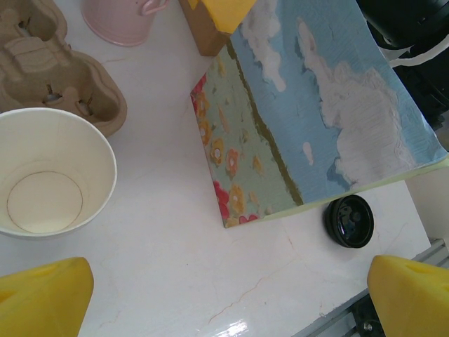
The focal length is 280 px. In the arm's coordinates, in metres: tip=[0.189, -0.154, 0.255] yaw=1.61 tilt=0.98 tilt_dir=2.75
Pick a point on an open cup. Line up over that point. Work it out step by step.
Open cup: at (49, 175)
Where the gripper would land: (106, 282)
Offset right in the image ≈ -0.071 m
Offset up in the image ≈ 0.096 m
Image right, in the arm's axes = (cos(yaw), sin(yaw)) = (cos(1.61), sin(1.61)) = (-0.039, 0.999)
Image up, in the arm's axes = (-sin(yaw), cos(yaw)) = (-0.999, -0.039)
Move = offset right × image right + offset up × image up = -0.071 × (-0.039, 0.999) + 0.096 × (-0.999, -0.039) = (-0.093, -0.075) m
New position = tip + move = (0.189, -0.154) + (-0.093, -0.075) = (0.096, -0.229) m
Distance to move = √((-0.093)² + (-0.075)²) = 0.119 m
Lined up before moving (within 0.02 m)? 0.119 ≥ 0.02, so no
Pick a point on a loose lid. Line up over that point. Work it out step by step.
Loose lid: at (349, 222)
Where the gripper would land: (106, 282)
Offset right in the image ≈ 0.382 m
Offset up in the image ≈ 0.099 m
Image right, in the arm's axes = (cos(yaw), sin(yaw)) = (cos(1.61), sin(1.61)) = (-0.039, 0.999)
Image up, in the arm's axes = (-sin(yaw), cos(yaw)) = (-0.999, -0.039)
Move = offset right × image right + offset up × image up = 0.382 × (-0.039, 0.999) + 0.099 × (-0.999, -0.039) = (-0.114, 0.378) m
New position = tip + move = (0.189, -0.154) + (-0.114, 0.378) = (0.075, 0.224) m
Distance to move = √((-0.114)² + 0.378²) = 0.395 m
Lined up before moving (within 0.02 m)? 0.395 ≥ 0.02, so no
